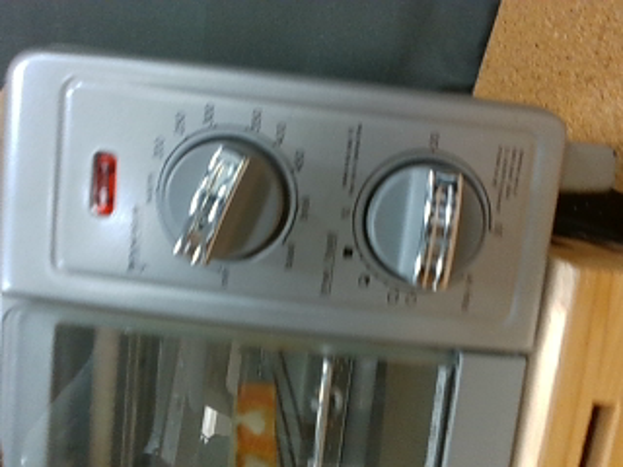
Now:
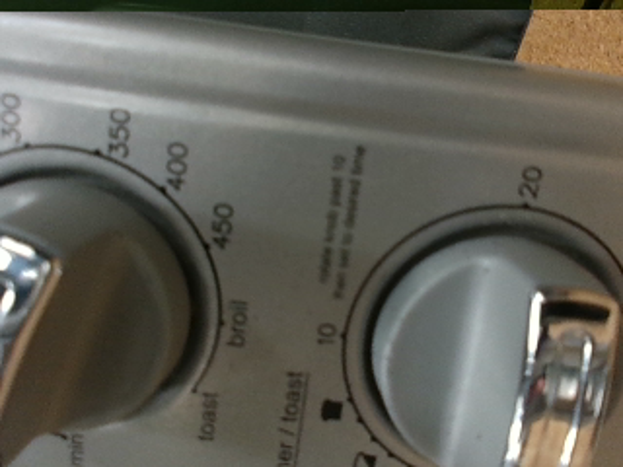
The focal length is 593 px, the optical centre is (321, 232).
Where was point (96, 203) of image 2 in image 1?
[247, 148]
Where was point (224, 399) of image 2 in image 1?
[297, 247]
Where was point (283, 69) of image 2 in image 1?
[326, 92]
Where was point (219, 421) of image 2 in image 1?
[294, 259]
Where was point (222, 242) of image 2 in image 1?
[299, 168]
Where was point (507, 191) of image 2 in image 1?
[425, 145]
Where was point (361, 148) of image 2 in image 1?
[360, 126]
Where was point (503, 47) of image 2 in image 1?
hidden
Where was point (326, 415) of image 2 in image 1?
[345, 254]
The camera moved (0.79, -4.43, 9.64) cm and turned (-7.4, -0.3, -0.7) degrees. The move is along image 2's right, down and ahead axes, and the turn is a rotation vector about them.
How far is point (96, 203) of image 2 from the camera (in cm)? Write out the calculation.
In image 1: (247, 148)
Lens distortion: small
Without the rotation = (247, 148) rotated by (7.4, 0.3, 0.7) degrees = (250, 67)
Disparity in x = 250 − 96 = 154 px
Pixels from centre = 250 − 321 = -71 px
Depth = (focal length × move right − pixels from centre × move ahead) / disparity = (593 × 0.79 − (-71) × 9.64) / 154 = (468.47 − (-684.44)) / 154 = 1152.91 / 154 = 7.5 cm
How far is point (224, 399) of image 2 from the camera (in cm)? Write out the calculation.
In image 1: (297, 247)
Lens distortion: small
Without the rotation = (297, 247) rotated by (7.4, 0.3, 0.7) degrees = (300, 170)
Disparity in y = 170 − 399 = -229 px
Pixels from centre = 170 − 232 = -62 px
Depth = (focal length × move down − pixels from centre × move ahead) / disparity = (593 × (-4.43) − (-62) × 9.64) / (-229) = (-2626.99 − (-597.68)) / (-229) = -2029.31 / (-229) = 8.9 cm
